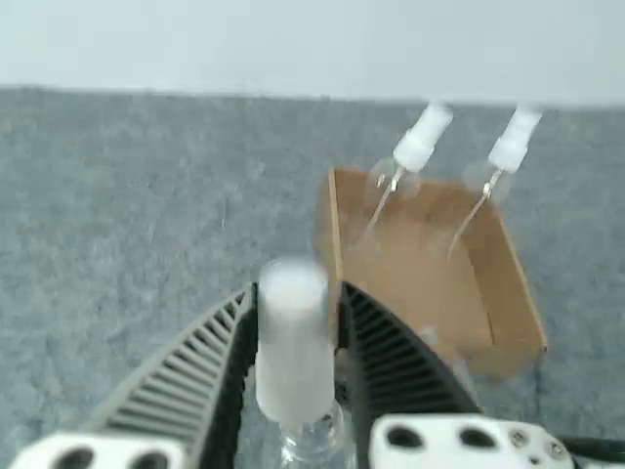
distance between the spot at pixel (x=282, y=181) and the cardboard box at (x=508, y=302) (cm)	25.1
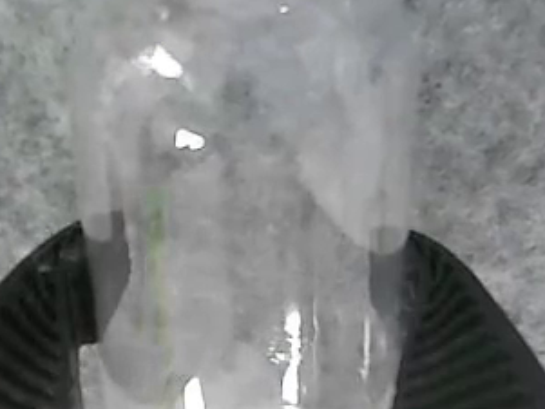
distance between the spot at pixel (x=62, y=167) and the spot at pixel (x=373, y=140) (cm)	4.7
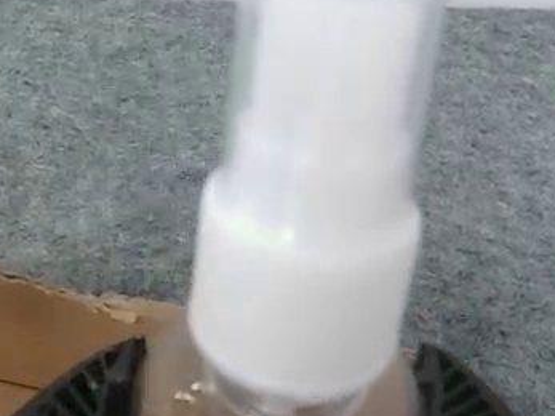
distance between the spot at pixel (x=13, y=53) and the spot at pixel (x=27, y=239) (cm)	8.5
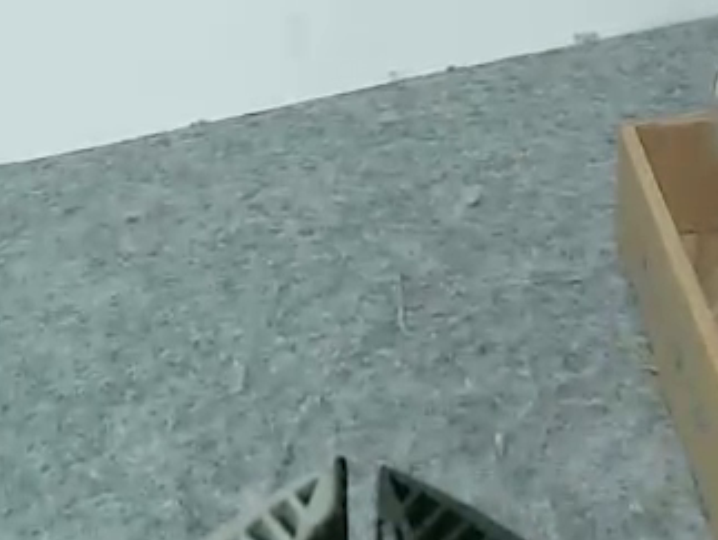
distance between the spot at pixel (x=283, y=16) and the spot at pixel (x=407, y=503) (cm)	35.1
